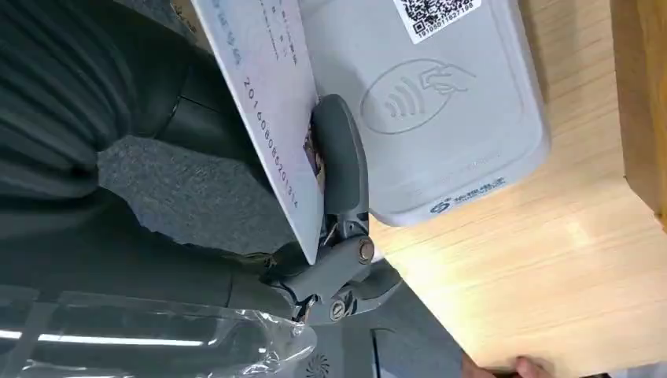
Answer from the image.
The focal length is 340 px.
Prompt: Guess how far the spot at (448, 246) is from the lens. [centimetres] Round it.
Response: ~23 cm

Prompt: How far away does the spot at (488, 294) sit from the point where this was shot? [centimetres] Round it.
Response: ~28 cm

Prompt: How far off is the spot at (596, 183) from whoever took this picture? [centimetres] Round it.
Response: ~19 cm

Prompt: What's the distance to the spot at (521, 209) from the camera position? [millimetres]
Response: ~207 mm

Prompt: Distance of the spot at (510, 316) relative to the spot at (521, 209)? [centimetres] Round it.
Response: ~15 cm

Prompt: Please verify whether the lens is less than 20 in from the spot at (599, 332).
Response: yes

